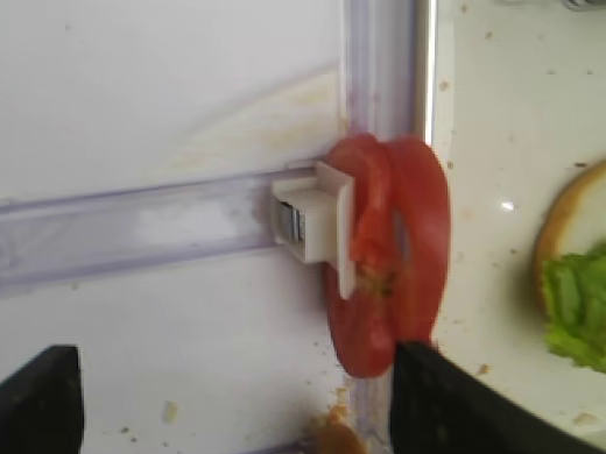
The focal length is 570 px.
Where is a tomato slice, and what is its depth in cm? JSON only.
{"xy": [392, 307], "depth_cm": 19.4}
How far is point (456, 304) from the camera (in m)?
0.263
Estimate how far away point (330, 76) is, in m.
0.221
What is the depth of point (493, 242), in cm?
25.6
